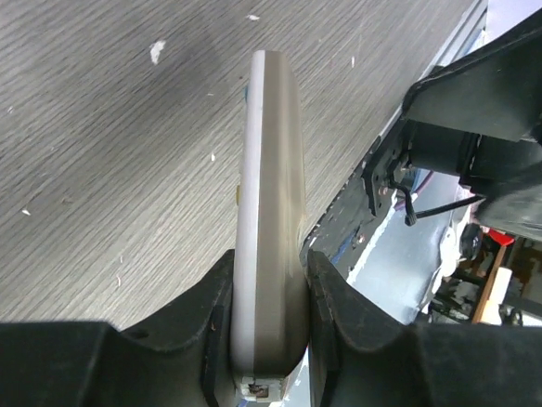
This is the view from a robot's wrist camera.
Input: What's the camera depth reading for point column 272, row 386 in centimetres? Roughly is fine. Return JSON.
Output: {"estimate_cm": 10}
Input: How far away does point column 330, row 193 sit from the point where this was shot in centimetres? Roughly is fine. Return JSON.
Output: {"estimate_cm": 34}
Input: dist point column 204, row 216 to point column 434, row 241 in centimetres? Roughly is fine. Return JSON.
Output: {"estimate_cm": 61}
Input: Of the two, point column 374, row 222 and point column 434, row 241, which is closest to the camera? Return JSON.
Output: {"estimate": "point column 374, row 222"}
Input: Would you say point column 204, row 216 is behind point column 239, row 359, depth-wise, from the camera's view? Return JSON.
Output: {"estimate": true}
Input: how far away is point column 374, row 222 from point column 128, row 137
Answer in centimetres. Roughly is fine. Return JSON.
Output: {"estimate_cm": 32}
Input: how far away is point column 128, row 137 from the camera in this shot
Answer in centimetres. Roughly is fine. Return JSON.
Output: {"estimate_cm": 17}
